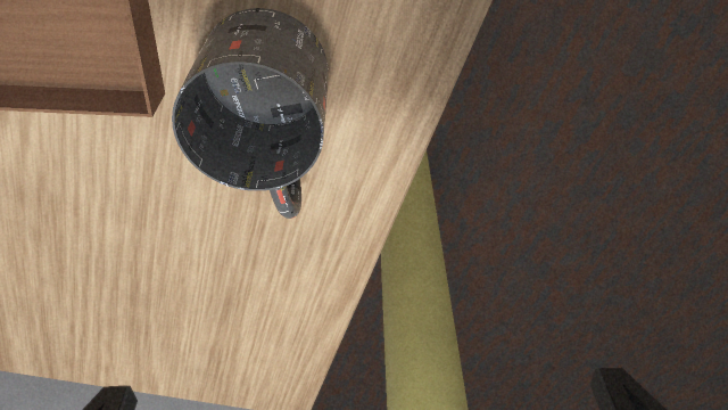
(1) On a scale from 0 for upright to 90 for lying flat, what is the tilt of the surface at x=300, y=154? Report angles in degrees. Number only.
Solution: 0
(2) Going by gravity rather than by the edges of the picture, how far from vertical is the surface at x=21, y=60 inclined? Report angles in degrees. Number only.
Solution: 90
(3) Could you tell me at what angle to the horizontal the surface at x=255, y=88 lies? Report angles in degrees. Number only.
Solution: 0
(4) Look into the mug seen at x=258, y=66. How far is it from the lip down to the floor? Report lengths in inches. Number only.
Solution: 2.6
